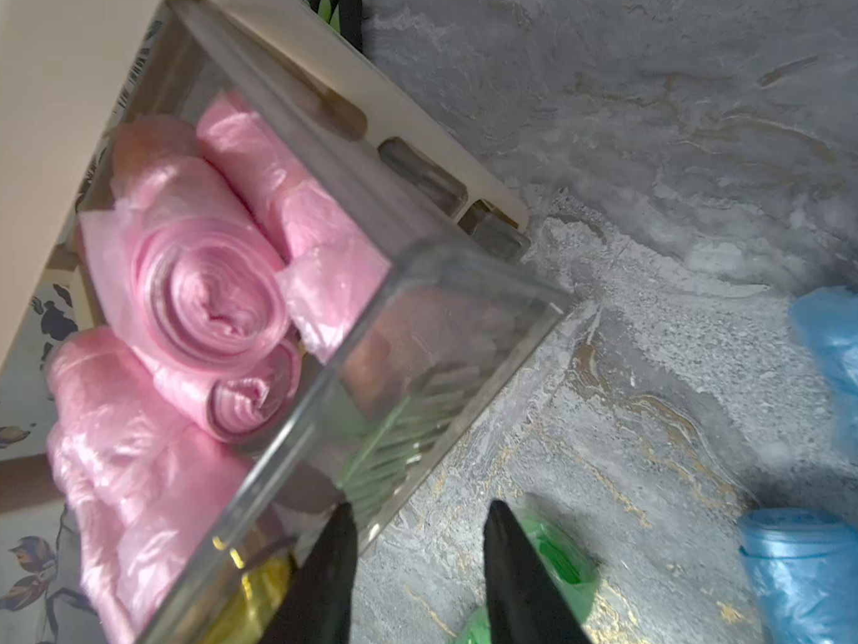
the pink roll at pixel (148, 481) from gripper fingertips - 9 centimeters.
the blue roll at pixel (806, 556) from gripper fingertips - 17 centimeters.
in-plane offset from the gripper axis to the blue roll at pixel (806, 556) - Right: 15 centimeters, down: 8 centimeters.
